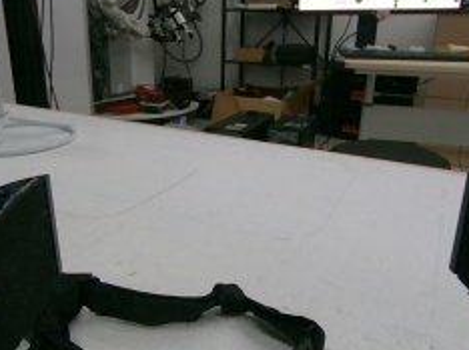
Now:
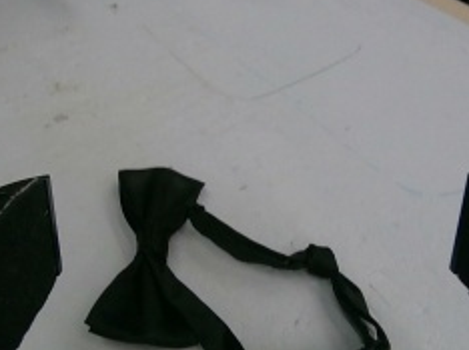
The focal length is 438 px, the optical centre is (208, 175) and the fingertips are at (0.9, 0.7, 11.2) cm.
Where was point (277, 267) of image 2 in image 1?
[191, 320]
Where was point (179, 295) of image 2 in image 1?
out of view
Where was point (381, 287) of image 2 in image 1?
[293, 306]
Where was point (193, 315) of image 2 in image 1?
out of view
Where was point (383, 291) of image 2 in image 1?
[296, 309]
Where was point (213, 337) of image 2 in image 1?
out of view
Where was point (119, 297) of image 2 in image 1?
out of view
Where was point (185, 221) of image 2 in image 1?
[81, 308]
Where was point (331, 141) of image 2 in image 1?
[200, 224]
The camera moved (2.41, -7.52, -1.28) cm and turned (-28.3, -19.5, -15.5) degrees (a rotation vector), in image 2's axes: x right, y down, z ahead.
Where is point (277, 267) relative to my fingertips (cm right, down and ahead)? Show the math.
Same point in image 1: (191, 320)
Lens distortion: small
Without the rotation = (191, 320) rotated by (28.3, 19.5, 15.5) degrees = (334, 111)
Shift in y = 111 - 267 = -156 px
Pixels from centre = 111 - 175 = -64 px
Depth = (focal length · move down - pixels from centre · move ahead) / shift = (438 · (-7.52) - (-64) · (-1.28)) / (-156) = (-3293.76 - 81.92) / (-156) = -3375.68 / (-156) = 21.6 cm
Right of the camera = (x - centre x) · depth / focal length = (277 - 208) · 21.6 / 438 = 3.4 cm
Down from the camera = (y - centre y) · depth / focal length = (267 - 175) · 21.6 / 438 = 4.5 cm
From the fingertips = (right, down, depth) - fingertips = (3.4, 4.5, 21.6) - (0.9, 0.7, 11.2) = (2.5, 3.8, 10.4) cm
Between the fingers? no
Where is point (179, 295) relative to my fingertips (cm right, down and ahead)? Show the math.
Same point in image 1: out of view, so can't triangulate
Depth by eye ≈ 19.3 cm
Right of the camera = (x - centre x) · depth / focal length = (179 - 208) · 19.3 / 438 = -1.3 cm
Down from the camera = (y - centre y) · depth / focal length = (295 - 175) · 19.3 / 438 = 5.3 cm
From the fingertips = (right, down, depth) - fingertips = (-1.3, 5.3, 19.3) - (0.9, 0.7, 11.2) = (-2.2, 4.6, 8.1) cm
Between the fingers? no
